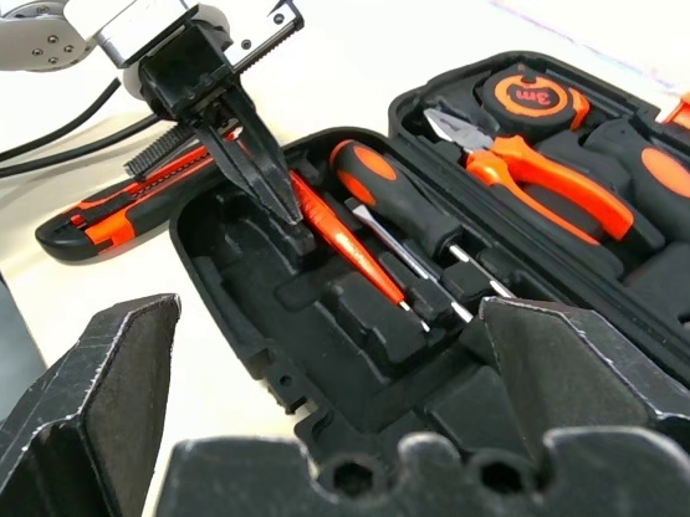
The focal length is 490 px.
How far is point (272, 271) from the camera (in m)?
0.239
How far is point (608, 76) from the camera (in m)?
0.344
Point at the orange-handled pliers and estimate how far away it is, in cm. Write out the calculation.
Position in the image: (505, 162)
Edges: (423, 113), (644, 243)
Apparent size = √((644 - 423)² + (243 - 113)²) = 256 px
Real size ≈ 13.2 cm
Depth = focal length · real size / apparent size = 490 · 13.2 / 256 = 25.3 cm
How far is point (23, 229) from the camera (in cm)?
28.0
